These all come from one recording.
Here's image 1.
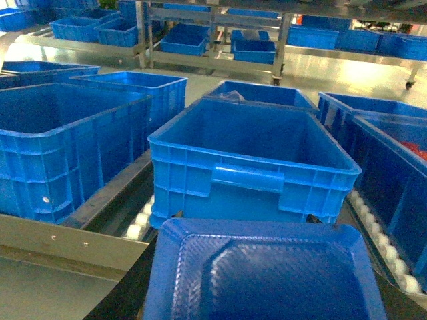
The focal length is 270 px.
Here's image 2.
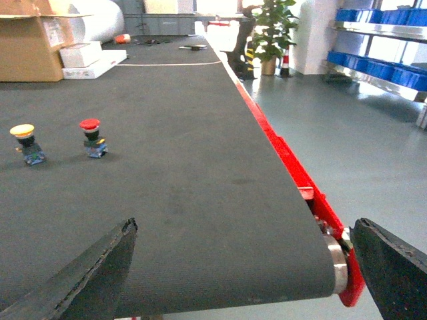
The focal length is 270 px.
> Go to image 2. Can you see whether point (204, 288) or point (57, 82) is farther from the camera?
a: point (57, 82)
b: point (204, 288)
a
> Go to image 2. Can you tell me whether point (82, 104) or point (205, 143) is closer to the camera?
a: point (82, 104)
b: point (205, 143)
b
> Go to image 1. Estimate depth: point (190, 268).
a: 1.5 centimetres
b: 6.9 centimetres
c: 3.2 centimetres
b
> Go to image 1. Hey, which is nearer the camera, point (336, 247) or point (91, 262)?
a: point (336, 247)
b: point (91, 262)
a
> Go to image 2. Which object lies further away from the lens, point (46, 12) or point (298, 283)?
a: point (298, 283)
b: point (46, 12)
b
